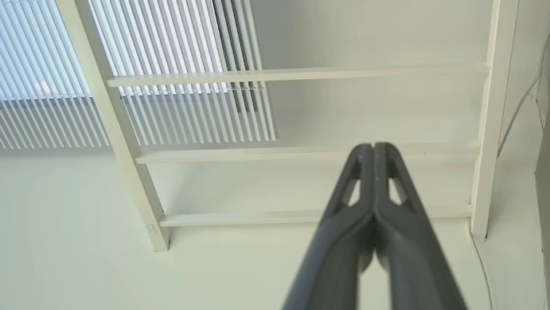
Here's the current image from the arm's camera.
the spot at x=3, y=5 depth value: 113.7 cm
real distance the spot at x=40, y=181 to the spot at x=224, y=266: 63.2 cm
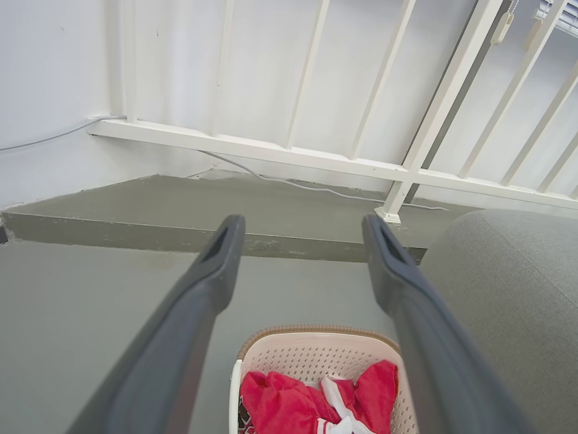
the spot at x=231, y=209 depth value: 84.5 cm
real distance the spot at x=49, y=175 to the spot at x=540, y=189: 154.3 cm
